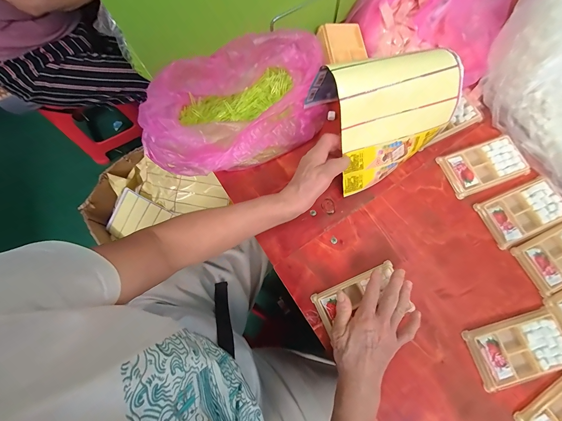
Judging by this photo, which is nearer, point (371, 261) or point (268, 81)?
point (371, 261)

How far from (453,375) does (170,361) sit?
38.8 centimetres

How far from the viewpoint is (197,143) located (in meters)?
0.413

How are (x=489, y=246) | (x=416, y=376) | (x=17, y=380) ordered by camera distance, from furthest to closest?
1. (x=489, y=246)
2. (x=416, y=376)
3. (x=17, y=380)

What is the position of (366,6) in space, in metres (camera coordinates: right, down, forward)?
(0.161, -0.384, 0.486)

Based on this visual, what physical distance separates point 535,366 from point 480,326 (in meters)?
0.079

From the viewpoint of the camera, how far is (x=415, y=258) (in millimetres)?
419

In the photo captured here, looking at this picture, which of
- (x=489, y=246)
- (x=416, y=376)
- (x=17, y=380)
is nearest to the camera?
(x=17, y=380)

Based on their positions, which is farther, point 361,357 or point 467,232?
point 467,232

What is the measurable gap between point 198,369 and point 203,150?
0.308 m

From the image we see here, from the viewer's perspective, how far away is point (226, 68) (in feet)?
1.475

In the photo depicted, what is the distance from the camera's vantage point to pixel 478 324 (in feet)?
1.281

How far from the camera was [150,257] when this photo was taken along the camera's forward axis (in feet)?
1.049

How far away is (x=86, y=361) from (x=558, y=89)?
0.710m

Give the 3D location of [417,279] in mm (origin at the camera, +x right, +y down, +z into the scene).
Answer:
(217, 109, 410)

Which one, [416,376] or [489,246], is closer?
[416,376]

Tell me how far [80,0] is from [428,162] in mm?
782

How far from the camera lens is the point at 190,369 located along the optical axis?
0.900ft

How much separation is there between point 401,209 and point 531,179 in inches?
9.39

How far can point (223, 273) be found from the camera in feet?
1.850

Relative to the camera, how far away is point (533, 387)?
0.365 metres

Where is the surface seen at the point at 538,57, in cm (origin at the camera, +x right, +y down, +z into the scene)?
(41.3, -24.6, 41.6)

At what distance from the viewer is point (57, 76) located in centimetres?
75.9
